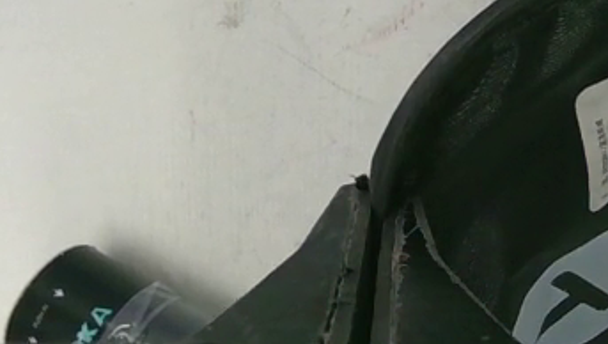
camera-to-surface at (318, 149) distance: 417 millimeters.
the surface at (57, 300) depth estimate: 406 millimeters.
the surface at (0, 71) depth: 485 millimeters.
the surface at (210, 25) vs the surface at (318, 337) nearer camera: The surface at (318, 337).
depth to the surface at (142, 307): 408 millimeters.
